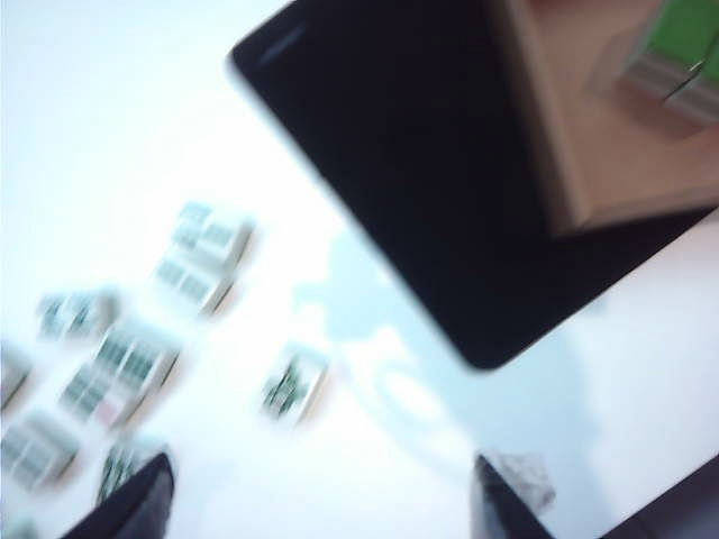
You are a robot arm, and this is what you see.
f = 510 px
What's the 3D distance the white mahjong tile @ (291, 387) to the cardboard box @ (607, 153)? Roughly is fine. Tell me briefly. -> roughly 251 mm
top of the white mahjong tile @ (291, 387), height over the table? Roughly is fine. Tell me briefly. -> It reaches 22 mm.
